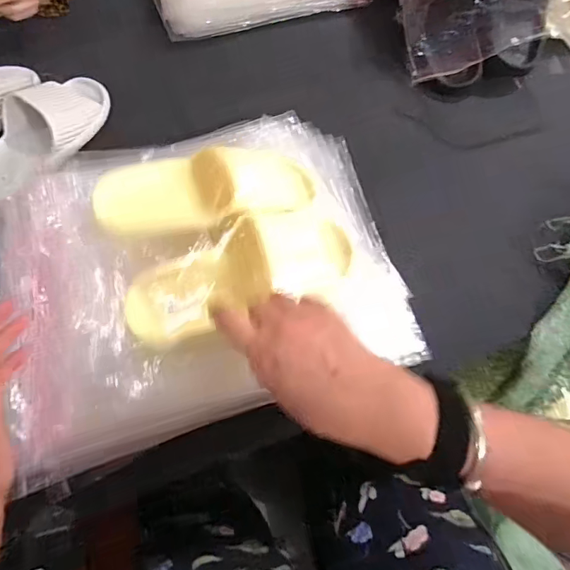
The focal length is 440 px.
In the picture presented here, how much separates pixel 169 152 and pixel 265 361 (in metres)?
0.307

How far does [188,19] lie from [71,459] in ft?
2.205

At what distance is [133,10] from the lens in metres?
0.759

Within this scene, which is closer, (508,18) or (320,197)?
(320,197)

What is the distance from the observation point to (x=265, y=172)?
0.503 meters

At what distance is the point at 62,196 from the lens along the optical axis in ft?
1.540

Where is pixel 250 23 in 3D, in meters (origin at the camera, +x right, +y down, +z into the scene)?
(-0.064, -0.483, 0.729)

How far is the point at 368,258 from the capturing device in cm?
51.2

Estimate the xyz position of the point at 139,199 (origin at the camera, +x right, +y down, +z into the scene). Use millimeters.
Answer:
(-172, -102, 489)

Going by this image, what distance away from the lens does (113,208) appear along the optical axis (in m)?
0.469

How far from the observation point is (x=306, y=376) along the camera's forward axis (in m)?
0.331

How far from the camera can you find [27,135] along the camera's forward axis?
58.9cm

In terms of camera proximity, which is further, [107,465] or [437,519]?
[437,519]

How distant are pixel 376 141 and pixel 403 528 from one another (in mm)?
491

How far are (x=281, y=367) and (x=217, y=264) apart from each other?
0.493 ft

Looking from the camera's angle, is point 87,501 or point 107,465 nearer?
point 107,465

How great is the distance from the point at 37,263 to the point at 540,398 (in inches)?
23.71

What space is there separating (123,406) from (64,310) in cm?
11.6

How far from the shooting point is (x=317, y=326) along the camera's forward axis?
342 millimetres

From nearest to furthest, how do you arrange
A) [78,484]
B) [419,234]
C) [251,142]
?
1. [78,484]
2. [251,142]
3. [419,234]

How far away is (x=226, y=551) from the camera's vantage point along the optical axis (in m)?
0.565

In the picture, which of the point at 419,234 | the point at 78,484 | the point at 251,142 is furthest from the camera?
the point at 419,234

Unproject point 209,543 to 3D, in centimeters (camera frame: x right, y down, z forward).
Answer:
(-9.3, 29.1, 57.2)
